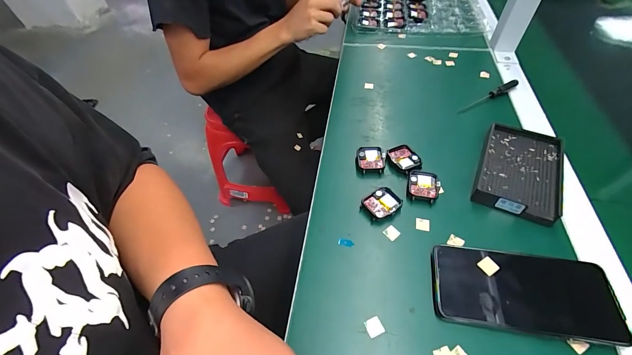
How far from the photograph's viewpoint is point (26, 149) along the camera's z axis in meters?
0.189

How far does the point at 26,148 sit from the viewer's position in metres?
0.189

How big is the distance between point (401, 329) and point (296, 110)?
72.6 cm

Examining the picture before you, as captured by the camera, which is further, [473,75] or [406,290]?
[473,75]

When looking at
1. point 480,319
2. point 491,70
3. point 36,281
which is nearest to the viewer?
point 36,281

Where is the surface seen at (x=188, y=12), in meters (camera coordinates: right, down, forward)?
(-0.258, -0.332, 0.600)

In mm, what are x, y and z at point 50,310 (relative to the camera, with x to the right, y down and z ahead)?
(-156, 78, 175)

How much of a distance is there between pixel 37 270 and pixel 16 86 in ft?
0.429

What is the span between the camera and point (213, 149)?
1.047 m

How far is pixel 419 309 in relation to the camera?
296 mm

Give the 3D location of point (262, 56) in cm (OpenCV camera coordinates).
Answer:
(-12.0, -27.3, 67.3)

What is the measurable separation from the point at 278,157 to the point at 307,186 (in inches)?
4.51

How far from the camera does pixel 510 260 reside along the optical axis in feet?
1.030

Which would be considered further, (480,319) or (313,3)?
(313,3)

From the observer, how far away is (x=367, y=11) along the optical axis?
0.725m

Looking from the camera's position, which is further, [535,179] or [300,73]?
[300,73]

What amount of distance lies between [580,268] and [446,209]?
13.7cm

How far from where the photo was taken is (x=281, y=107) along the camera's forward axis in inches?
34.75

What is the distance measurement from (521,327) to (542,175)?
0.671 feet

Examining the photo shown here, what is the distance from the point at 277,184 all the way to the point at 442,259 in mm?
620

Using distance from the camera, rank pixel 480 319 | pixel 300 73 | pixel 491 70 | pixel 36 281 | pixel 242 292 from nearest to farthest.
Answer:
pixel 36 281, pixel 242 292, pixel 480 319, pixel 491 70, pixel 300 73

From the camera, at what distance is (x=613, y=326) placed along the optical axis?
26.5 cm

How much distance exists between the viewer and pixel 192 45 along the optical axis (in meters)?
0.641
